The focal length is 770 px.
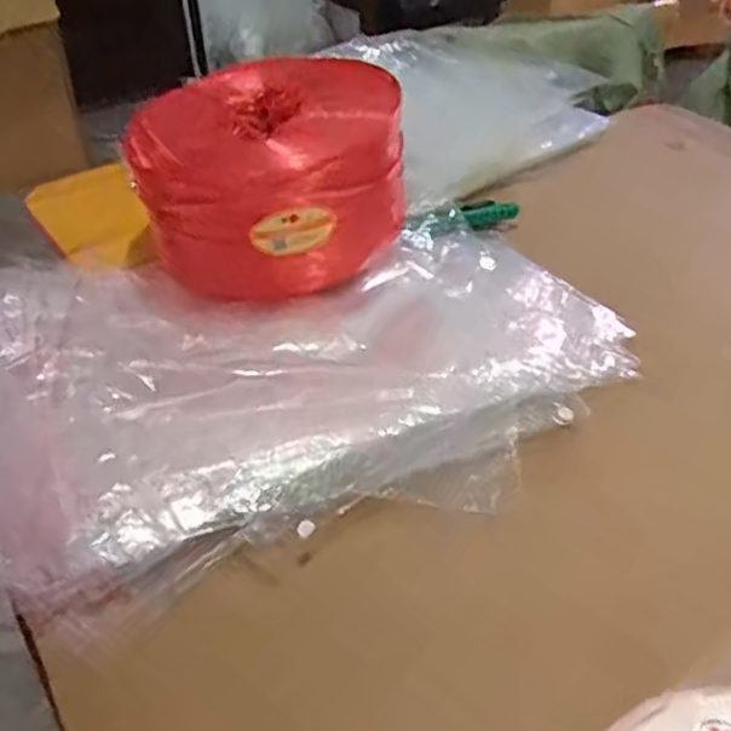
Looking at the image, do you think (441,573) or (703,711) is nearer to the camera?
(703,711)

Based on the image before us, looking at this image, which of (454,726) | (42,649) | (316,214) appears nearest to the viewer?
(42,649)

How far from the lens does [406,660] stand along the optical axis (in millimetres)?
538

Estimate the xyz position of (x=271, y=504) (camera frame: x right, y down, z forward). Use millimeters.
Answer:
(-61, 90, 503)

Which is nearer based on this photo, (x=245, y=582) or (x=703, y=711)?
(x=703, y=711)

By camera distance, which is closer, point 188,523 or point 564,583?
point 188,523

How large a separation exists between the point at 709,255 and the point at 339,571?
55.9cm

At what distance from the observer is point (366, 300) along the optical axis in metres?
0.690

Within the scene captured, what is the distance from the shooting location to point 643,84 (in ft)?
3.792

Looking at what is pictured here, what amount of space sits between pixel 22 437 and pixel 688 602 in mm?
478

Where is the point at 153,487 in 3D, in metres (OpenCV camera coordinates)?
(-0.133, 0.076, 0.485)

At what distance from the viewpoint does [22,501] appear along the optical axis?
483mm

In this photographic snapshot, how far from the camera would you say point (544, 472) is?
57.0 cm

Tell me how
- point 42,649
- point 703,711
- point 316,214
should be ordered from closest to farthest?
point 703,711, point 42,649, point 316,214

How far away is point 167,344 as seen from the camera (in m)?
0.546

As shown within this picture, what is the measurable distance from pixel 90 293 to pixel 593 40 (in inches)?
31.00

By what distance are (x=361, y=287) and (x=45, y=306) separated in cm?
27.1

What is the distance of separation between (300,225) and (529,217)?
0.285 m

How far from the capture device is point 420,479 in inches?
21.11

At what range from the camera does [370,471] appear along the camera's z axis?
0.524m

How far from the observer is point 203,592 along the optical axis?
0.488 metres

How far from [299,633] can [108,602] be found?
0.405ft

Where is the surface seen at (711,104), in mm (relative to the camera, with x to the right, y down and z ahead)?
(596, -450, 1332)
